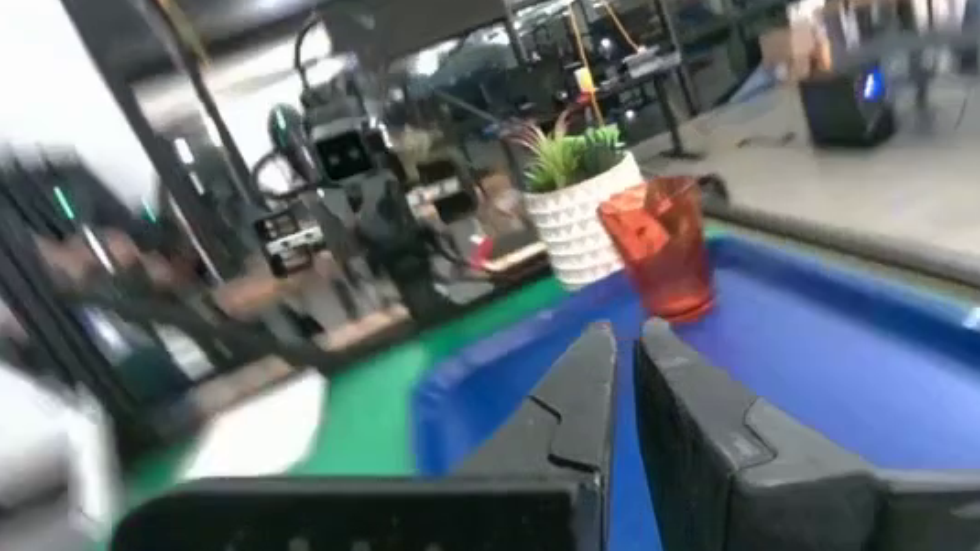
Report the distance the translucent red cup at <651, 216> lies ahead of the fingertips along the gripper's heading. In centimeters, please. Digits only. 42.2
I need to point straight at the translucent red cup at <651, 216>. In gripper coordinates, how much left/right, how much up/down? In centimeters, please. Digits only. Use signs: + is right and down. 5.4, 10.5
